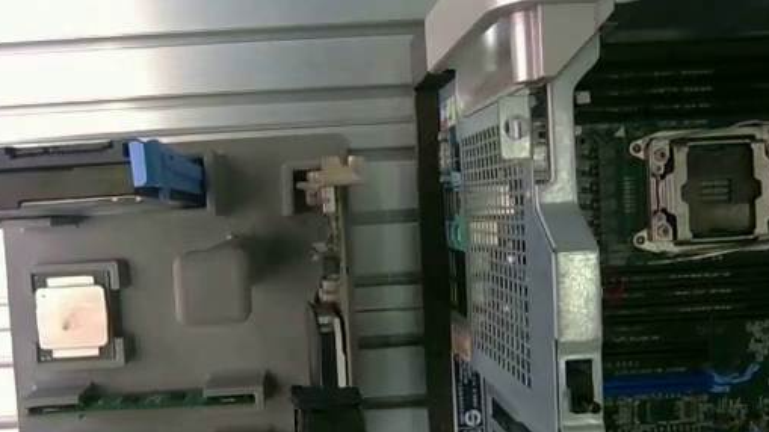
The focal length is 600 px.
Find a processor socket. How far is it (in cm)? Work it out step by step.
Pixel: (715, 178)
Opposite edges: (707, 131), (711, 253)
Size in the image = √((711 − 707)² + (253 − 131)²) = 122 px
True size ≈ 7.5 cm
Distance from the camera = focal length × true size ÷ size in the image = 600 × 7.5 ÷ 122 = 36.9 cm
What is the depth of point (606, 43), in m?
0.356
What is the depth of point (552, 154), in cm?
22.6
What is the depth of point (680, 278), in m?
0.361
